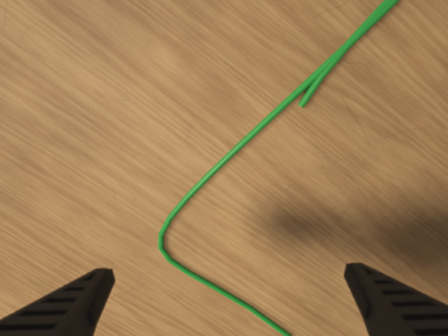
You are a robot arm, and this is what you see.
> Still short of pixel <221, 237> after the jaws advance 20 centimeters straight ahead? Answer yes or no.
No.
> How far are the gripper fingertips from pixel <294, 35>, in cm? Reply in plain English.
The distance separating pixel <294, 35> from the fingertips is 11.8 centimeters.
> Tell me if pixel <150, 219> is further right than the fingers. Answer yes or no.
No.
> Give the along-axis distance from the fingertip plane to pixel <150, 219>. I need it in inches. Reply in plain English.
The axial distance from the jaws to pixel <150, 219> is 3.1 inches.
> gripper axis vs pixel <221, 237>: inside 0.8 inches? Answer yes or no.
No.
